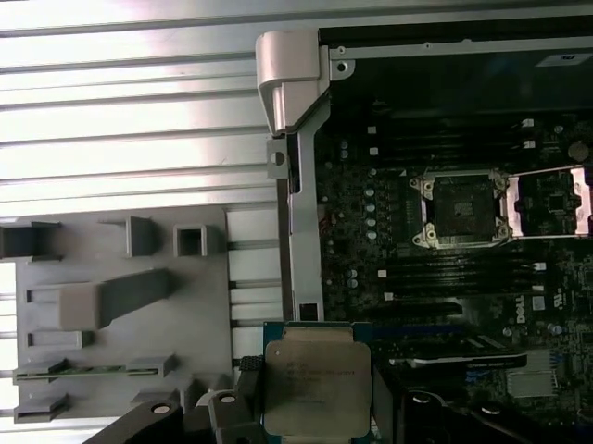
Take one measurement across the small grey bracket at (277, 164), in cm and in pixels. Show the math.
Physical span ~ 2.5 cm
Edges: (277, 139), (277, 178)
Apparent span = 178 - 139 = 39 px
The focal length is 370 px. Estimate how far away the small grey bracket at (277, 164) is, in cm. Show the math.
Distance = focal length * physical span / apparent span = 370 * 2.5 / 39 = 23.7 cm
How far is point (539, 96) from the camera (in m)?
0.318
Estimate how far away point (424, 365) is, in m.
0.285
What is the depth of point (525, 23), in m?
0.208
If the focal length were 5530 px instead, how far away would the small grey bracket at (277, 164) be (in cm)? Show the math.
Distance = focal length * physical span / apparent span = 5530 * 2.5 / 39 = 354.5 cm
